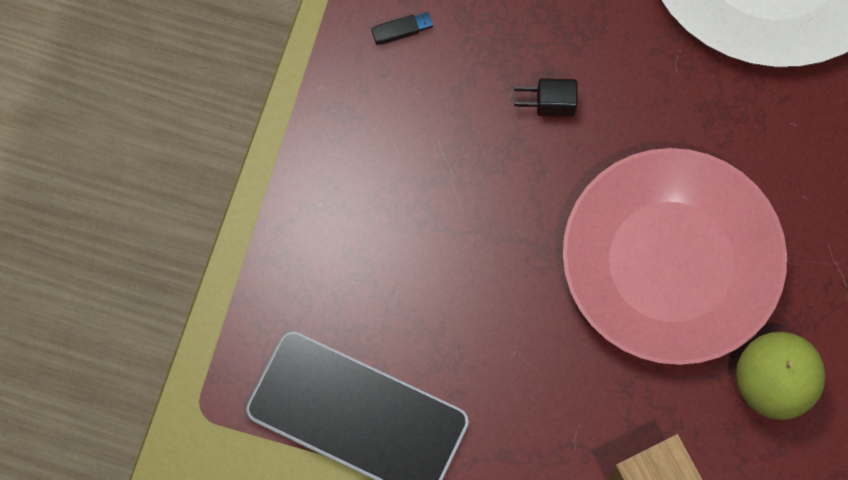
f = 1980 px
How far into the scene is the spot at x=297, y=381, counting from the camera? In centimeters, please. Number only.
149
The plate at x=675, y=256 — depth? In centimeters, please. Number only.
152
Is the spot at x=178, y=192 farther from the camera than the phone at x=355, y=413? Write 1 for yes and 0 for no.
1
Find the depth of the plug at x=401, y=28. In centimeters, please. Number only.
156
What's the depth to the spot at x=331, y=68? In centimeters, please. Number only.
156
the depth at the spot at x=601, y=293? In centimeters, please. Number only.
151
